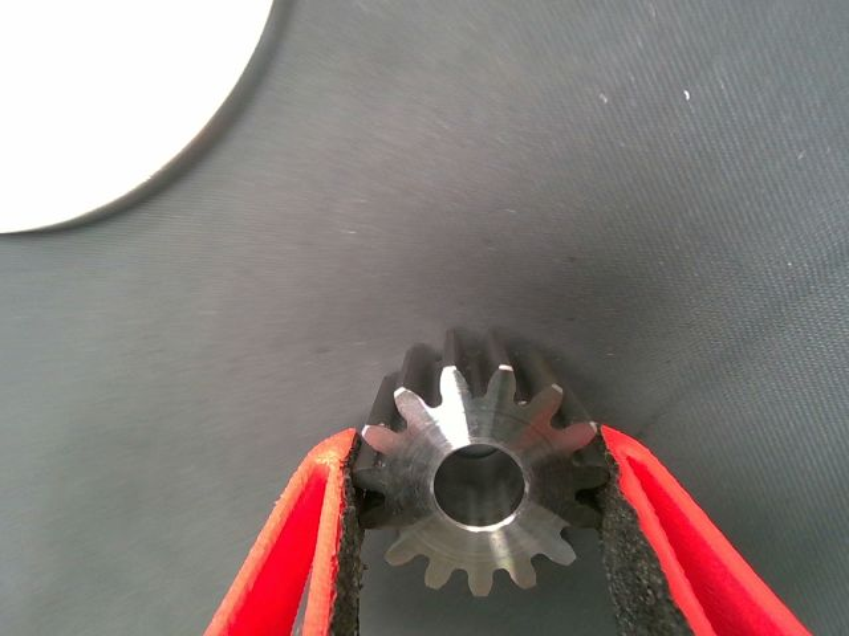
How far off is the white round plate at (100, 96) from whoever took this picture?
Somewhere near 9.7cm.
